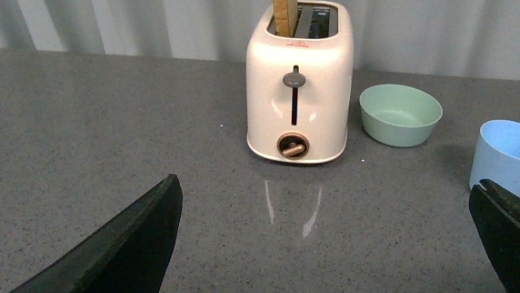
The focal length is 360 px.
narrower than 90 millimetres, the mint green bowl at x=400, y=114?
no
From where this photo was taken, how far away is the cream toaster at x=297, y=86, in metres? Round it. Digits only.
0.38
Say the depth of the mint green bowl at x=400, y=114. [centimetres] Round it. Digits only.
59
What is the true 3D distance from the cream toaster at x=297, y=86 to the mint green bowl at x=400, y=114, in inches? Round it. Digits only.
11
